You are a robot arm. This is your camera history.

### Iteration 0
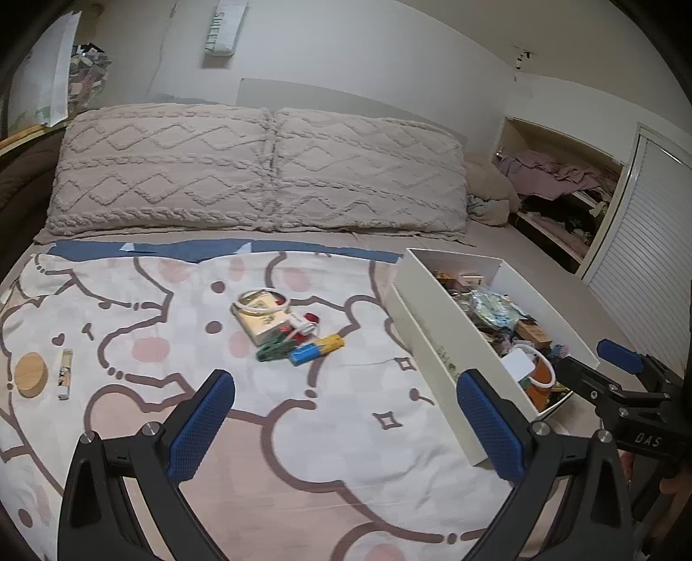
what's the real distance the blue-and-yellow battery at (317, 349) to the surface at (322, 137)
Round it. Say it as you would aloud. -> Twenty-four inches.
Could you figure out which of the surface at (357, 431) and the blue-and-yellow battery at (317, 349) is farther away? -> The blue-and-yellow battery at (317, 349).
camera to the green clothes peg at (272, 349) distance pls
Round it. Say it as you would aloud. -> Twelve inches.
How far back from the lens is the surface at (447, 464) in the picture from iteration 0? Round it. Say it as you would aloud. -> Nine inches.

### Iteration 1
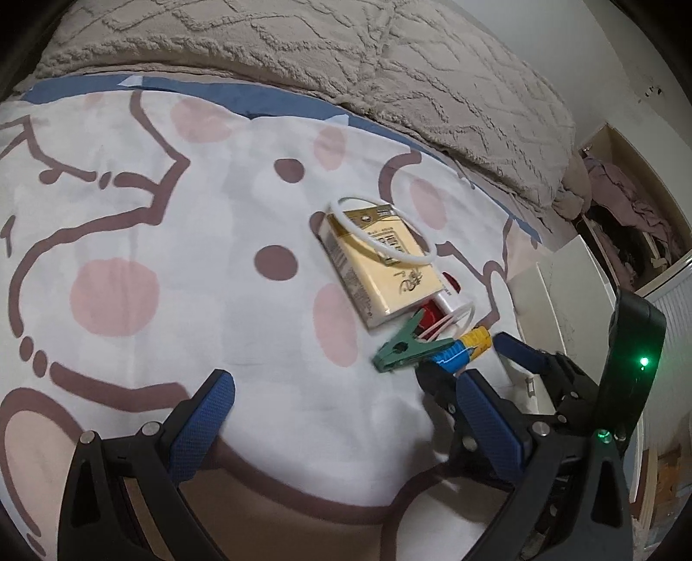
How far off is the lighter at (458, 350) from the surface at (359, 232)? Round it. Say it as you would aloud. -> Four inches.
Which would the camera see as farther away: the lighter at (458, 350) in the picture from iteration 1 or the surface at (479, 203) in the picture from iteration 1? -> The surface at (479, 203) in the picture from iteration 1.
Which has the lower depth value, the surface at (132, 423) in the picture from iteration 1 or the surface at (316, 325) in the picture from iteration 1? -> The surface at (132, 423) in the picture from iteration 1.

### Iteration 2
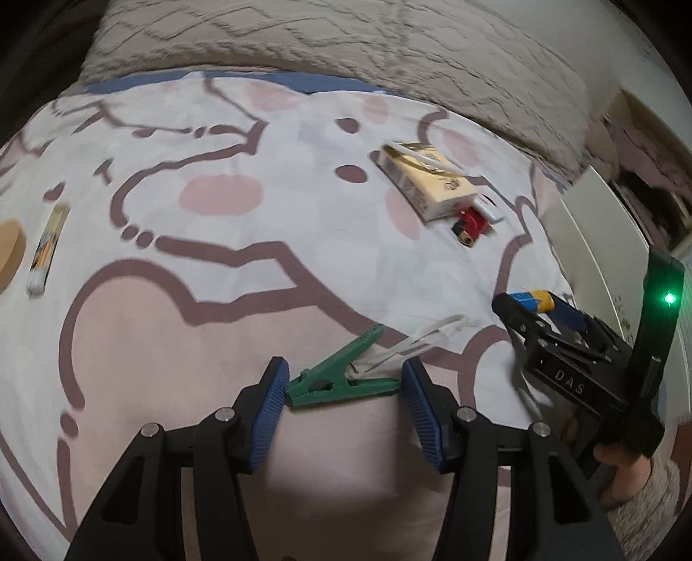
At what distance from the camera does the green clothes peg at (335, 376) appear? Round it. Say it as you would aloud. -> Four inches.
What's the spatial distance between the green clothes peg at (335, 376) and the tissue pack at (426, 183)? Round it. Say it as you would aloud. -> Six inches.
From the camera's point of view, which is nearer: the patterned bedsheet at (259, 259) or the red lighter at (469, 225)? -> The patterned bedsheet.

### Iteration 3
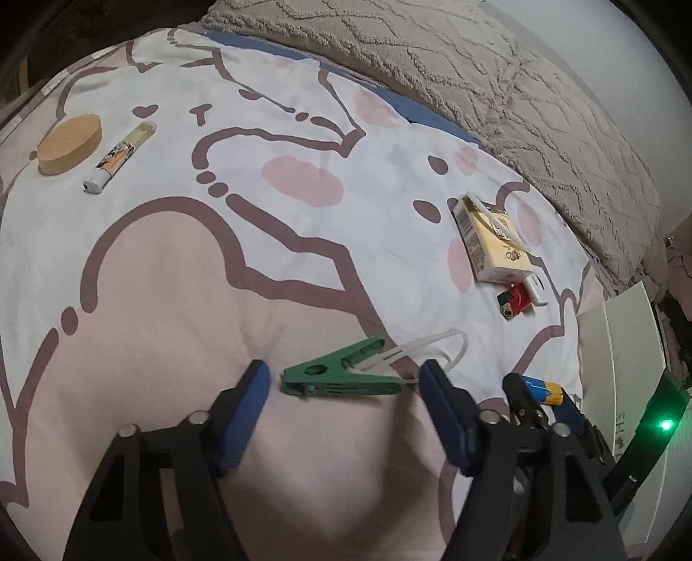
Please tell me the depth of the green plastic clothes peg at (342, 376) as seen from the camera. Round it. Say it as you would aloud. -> Four inches.
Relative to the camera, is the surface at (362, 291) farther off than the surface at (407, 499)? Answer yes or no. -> Yes.
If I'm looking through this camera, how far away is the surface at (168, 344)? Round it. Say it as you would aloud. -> Four inches.
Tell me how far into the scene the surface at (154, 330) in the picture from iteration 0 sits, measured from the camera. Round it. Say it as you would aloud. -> Twelve inches.
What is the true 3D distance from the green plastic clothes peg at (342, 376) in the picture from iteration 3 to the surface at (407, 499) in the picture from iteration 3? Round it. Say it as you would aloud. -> Three inches.
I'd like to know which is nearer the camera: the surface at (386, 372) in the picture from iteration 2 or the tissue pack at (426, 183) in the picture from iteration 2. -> The surface at (386, 372) in the picture from iteration 2.
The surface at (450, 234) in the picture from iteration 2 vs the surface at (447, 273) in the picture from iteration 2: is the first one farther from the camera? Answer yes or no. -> Yes.
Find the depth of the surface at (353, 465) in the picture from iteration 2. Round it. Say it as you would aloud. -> Four inches.
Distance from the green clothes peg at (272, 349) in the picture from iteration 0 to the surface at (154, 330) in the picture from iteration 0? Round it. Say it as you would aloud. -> Seven inches.
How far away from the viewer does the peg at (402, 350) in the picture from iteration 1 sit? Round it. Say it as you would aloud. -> Six inches.
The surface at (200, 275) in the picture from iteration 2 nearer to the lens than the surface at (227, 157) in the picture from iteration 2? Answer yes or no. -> Yes.
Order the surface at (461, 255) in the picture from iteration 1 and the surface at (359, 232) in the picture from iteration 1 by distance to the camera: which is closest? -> The surface at (359, 232) in the picture from iteration 1.
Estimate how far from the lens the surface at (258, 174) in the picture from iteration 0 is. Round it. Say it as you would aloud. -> Twenty-four inches.
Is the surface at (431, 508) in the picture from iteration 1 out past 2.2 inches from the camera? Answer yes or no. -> Yes.
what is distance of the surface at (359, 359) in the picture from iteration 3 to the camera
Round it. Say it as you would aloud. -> Five inches.
